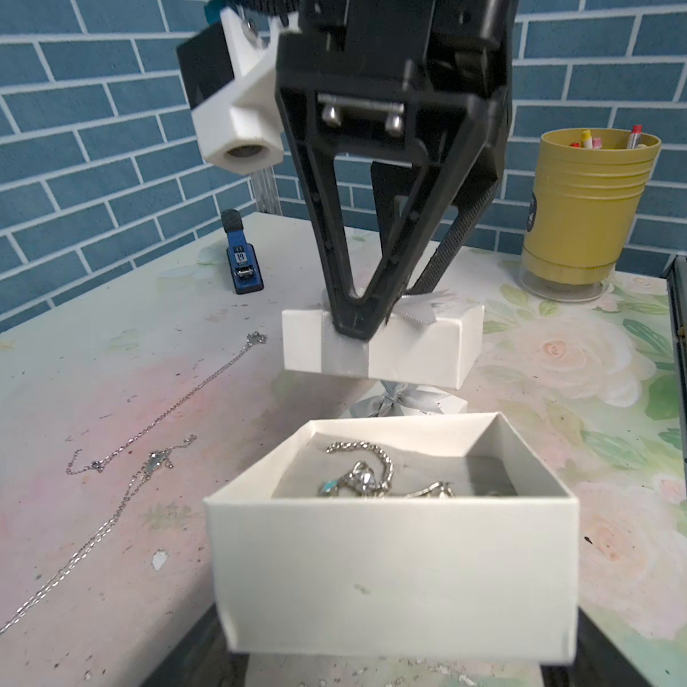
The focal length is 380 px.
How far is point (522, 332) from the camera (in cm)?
41.9
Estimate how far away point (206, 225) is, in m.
0.694
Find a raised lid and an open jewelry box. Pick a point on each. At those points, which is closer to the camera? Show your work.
Raised lid: at (425, 350), depth: about 16.6 cm
Open jewelry box: at (389, 564), depth: about 6.6 cm
Depths: 6.6 < 16.6
Answer: open jewelry box
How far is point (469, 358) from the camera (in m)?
0.181
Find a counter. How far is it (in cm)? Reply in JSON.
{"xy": [32, 368], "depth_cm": 39.1}
